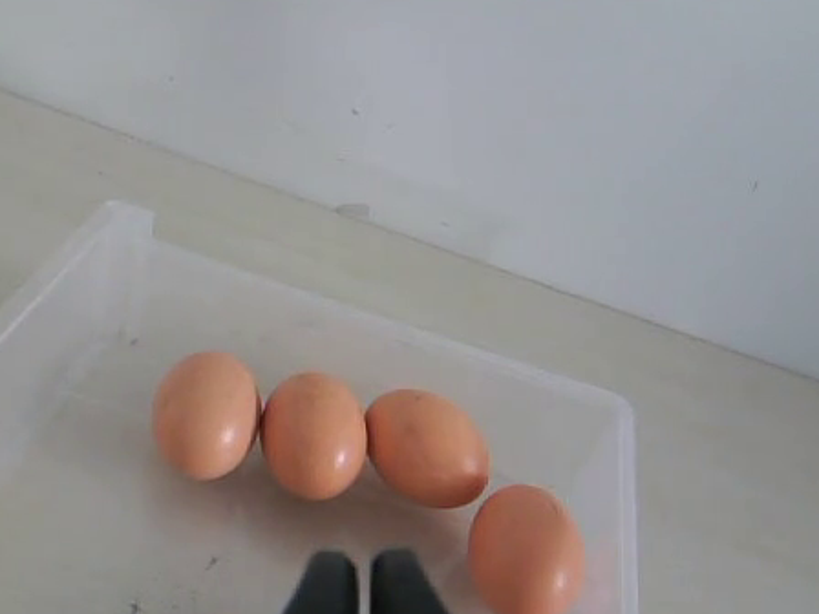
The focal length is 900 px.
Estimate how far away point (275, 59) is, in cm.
51.8
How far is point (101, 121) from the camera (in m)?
0.584
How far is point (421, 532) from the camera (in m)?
0.379
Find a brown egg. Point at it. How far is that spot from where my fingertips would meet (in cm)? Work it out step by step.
Where the fingertips would meet: at (373, 611), depth ≈ 12.0 cm
Brown egg: at (523, 538), depth ≈ 33.3 cm
Forward = object depth - fingertip depth = 33.3 - 12.0 = 21.3 cm
Right of the fingertips ≈ 5.5 cm
Down from the fingertips ≈ 3.0 cm
Distance = sqrt(forward^2 + right^2 + down^2) = sqrt(21.3^2 + 5.5^2 + 3.0^2) = 22.2 cm
